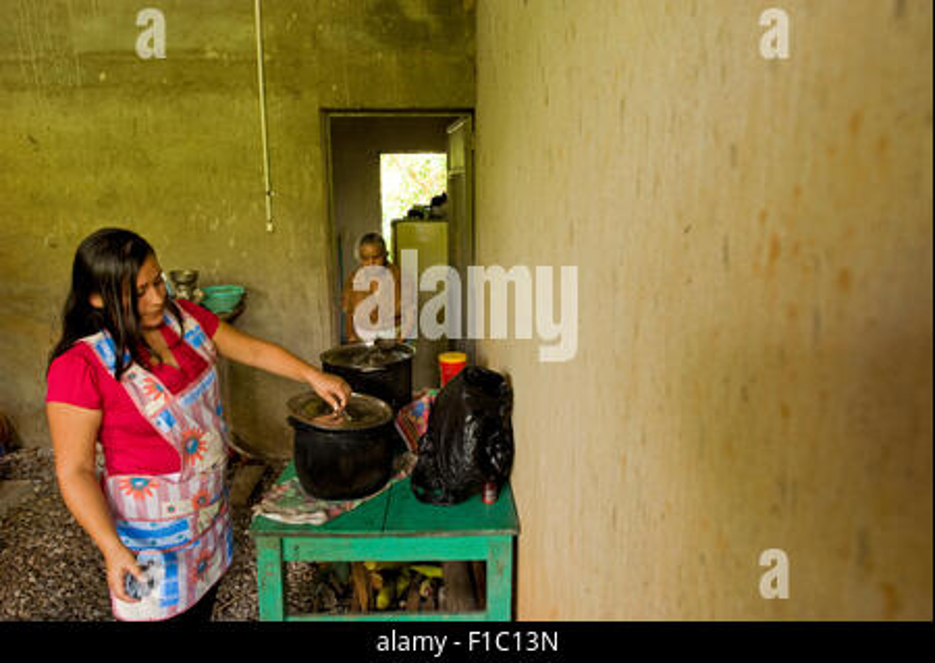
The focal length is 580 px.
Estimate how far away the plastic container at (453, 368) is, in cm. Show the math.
Edge pixels: (443, 352), (443, 386)
Physical size: about 19.3 cm
Apparent size = 386 - 352 = 34 px
Depth = focal length * physical size / apparent size = 580 * 19.3 / 34 = 329.2 cm
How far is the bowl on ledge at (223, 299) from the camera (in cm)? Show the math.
Edge pixels: (201, 299), (244, 299)
Physical size: about 30.0 cm
Apparent size = 244 - 201 = 43 px
Depth = focal length * physical size / apparent size = 580 * 30.0 / 43 = 404.7 cm
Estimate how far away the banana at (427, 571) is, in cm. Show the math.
Edge pixels: (411, 568), (443, 570)
Physical size: about 16.3 cm
Apparent size = sqrt((443 - 411)^2 + (570 - 568)^2) = 32 px
Depth = focal length * physical size / apparent size = 580 * 16.3 / 32 = 295.4 cm
